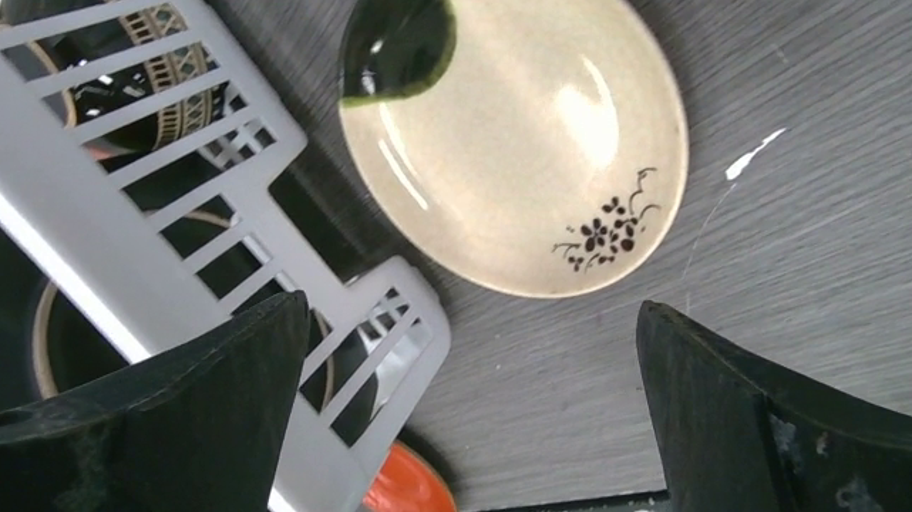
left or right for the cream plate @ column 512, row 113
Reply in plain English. Relative to my fingers, the cream plate is on my right.
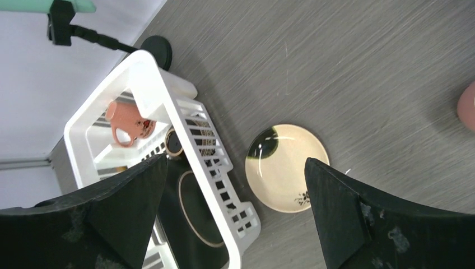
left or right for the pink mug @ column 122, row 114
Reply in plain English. Relative to my fingers, the pink mug @ column 122, row 114 is on my left.
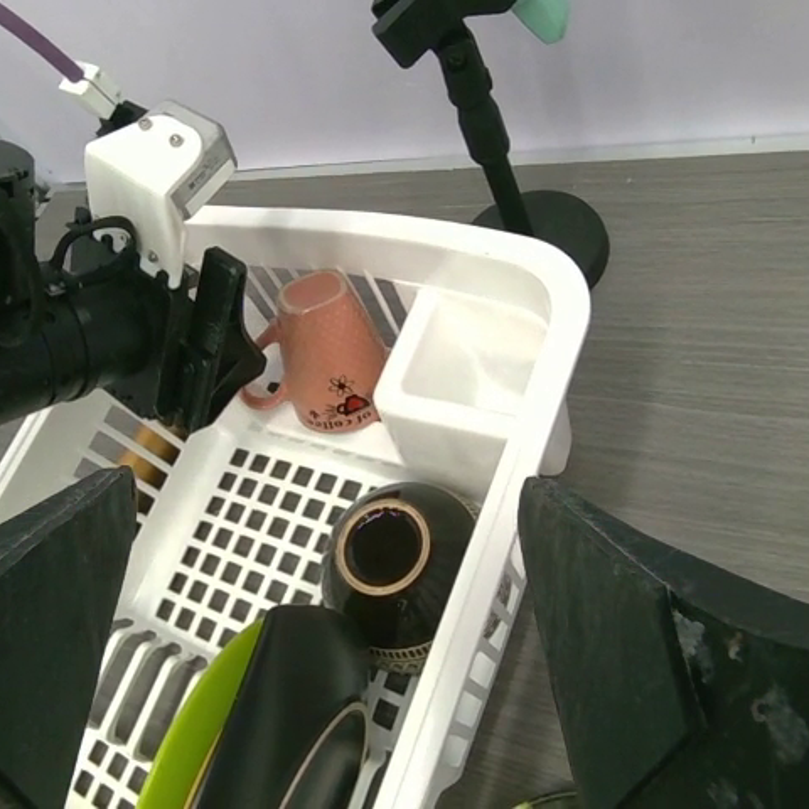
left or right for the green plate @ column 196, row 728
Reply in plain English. Relative to my fingers, the green plate @ column 196, row 728 is on my left.
